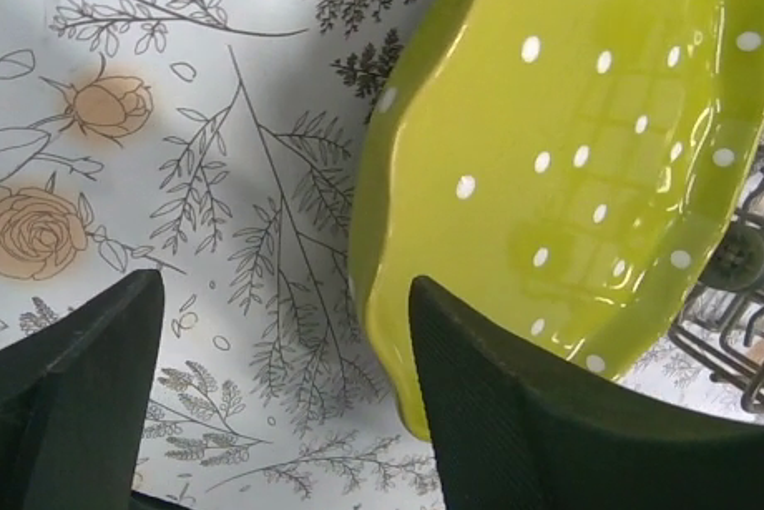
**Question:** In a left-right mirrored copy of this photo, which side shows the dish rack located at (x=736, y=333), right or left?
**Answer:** Left.

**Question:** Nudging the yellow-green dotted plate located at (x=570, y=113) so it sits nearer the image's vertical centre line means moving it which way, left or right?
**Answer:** Left.

